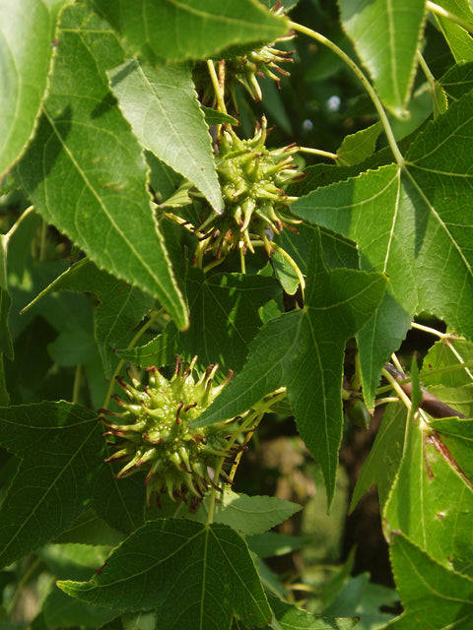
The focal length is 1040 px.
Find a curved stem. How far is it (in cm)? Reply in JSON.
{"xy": [361, 80], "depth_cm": 28.1}
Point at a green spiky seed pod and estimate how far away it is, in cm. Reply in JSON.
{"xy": [169, 432], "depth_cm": 26.1}
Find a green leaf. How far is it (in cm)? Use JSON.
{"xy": [92, 164], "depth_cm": 22.0}
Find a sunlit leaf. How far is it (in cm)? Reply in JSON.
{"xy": [308, 358], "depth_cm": 25.4}
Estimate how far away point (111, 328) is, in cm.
28.0
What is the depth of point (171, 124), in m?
0.246
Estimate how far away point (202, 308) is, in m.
0.285
